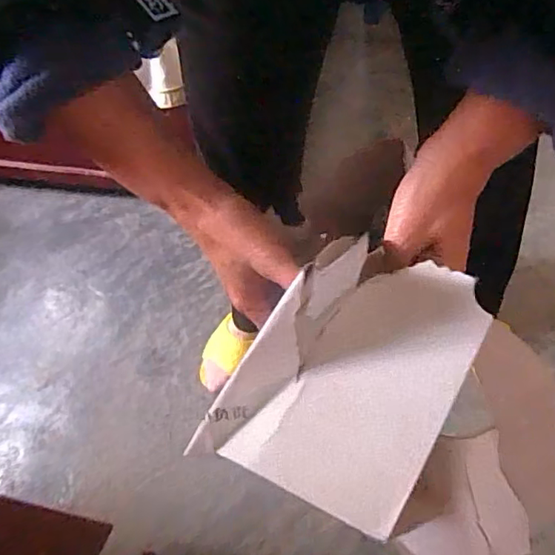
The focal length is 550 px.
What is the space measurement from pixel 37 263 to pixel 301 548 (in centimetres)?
77.4

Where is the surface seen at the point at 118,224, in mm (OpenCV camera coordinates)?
(-315, -103, 1222)

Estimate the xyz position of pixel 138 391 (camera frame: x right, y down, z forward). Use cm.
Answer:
(-24.0, 21.2, 104.4)

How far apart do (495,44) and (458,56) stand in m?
0.027

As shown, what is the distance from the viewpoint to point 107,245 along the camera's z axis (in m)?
1.212

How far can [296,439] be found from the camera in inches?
9.74

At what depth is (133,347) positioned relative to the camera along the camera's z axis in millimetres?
1091

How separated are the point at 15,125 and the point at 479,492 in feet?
1.151

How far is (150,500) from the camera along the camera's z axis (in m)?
0.933

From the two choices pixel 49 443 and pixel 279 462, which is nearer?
pixel 279 462

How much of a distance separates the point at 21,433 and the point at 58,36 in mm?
851

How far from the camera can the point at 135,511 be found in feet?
3.034

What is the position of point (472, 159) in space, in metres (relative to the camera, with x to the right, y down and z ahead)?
(0.114, -0.067, 0.306)

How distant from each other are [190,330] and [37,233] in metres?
0.413

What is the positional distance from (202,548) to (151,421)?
9.36 inches

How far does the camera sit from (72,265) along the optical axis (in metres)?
1.204

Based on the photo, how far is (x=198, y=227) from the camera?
1.218 ft

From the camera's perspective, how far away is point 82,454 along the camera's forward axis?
3.278 ft

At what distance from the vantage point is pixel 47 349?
1.118 meters
